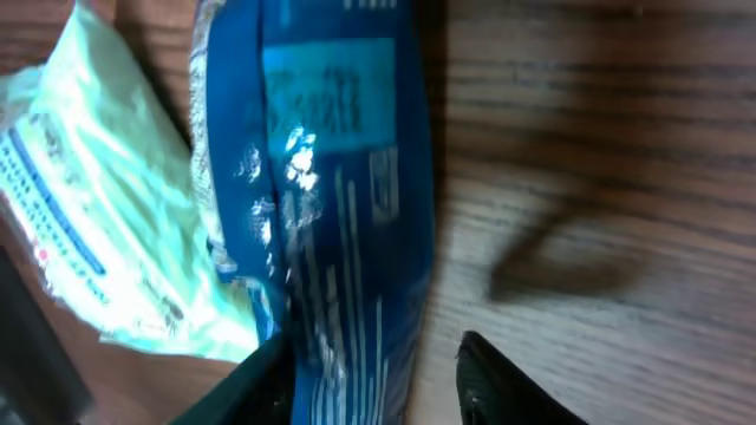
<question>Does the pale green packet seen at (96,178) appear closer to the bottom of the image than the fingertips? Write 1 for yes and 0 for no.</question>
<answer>0</answer>
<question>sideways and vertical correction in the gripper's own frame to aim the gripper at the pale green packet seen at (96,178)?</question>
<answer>left by 3.2 inches, up by 1.3 inches</answer>
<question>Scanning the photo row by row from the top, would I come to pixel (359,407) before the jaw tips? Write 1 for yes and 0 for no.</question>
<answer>0</answer>
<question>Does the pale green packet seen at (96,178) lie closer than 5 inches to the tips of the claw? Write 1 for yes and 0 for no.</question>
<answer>1</answer>
